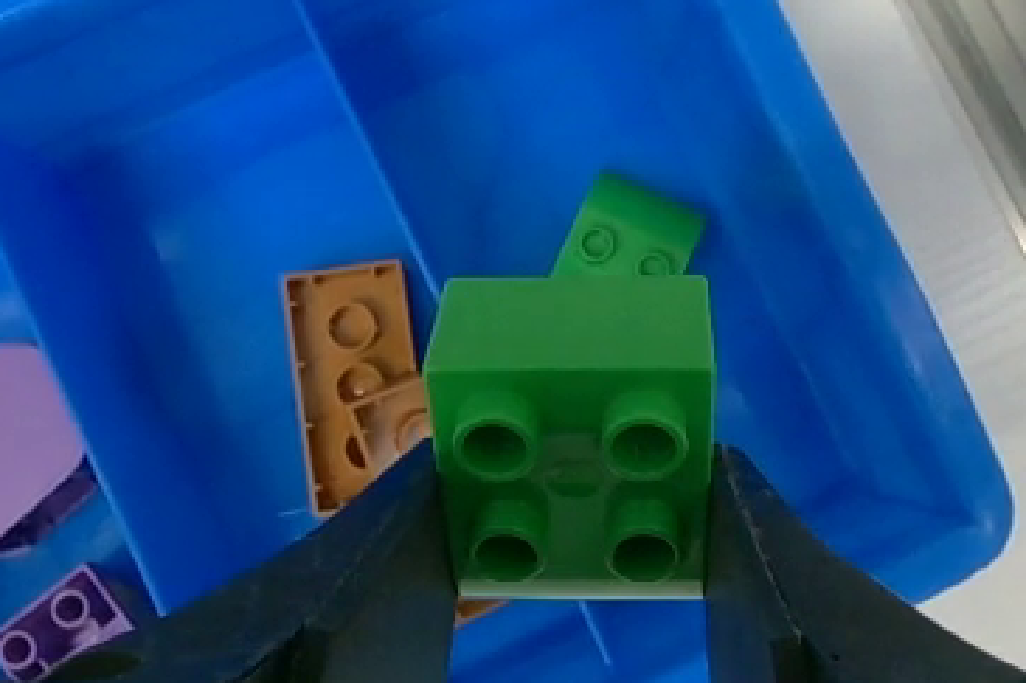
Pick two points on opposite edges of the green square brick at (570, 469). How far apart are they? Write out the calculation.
Actual size ~ 4.0 cm
Endpoints: (570, 279), (570, 597)
Size in the image = 597 - 279 = 318 px
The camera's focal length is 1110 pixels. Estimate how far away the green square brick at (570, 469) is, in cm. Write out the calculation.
Distance = focal length * actual size / size in the image = 1110 * 4.0 / 318 = 14.0 cm
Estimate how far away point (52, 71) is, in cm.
25.0
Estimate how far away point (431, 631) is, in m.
0.120
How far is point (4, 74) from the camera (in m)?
0.241
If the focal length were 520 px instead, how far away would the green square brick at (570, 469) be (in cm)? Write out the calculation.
Distance = focal length * actual size / size in the image = 520 * 4.0 / 318 = 6.5 cm
